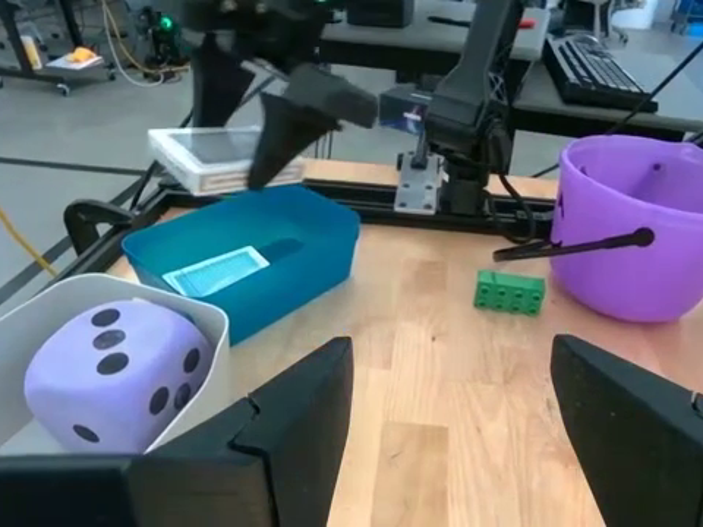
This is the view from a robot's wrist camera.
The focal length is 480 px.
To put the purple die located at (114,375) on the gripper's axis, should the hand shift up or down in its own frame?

Go down.

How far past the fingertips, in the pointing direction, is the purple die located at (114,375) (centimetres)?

Roughly 13.5 cm ahead of the tips.

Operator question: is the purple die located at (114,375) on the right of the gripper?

no

